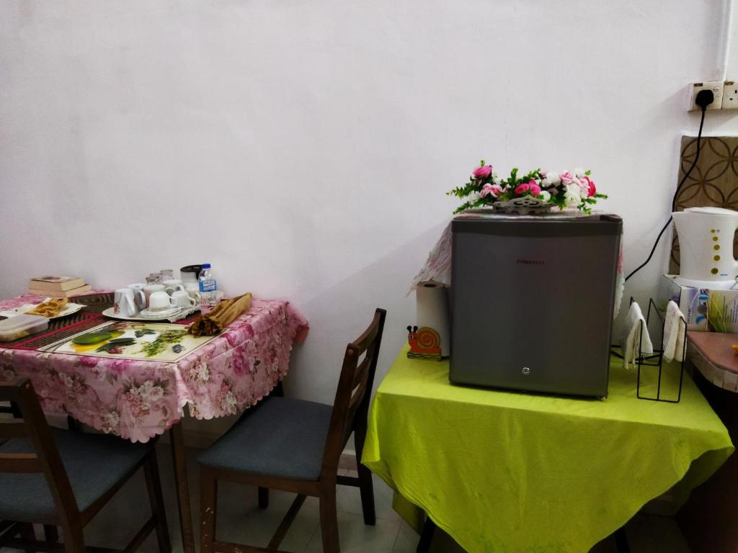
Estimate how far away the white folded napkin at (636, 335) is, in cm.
128.4
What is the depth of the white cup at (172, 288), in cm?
187.1
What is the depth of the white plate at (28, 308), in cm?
181.2
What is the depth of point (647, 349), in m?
1.359
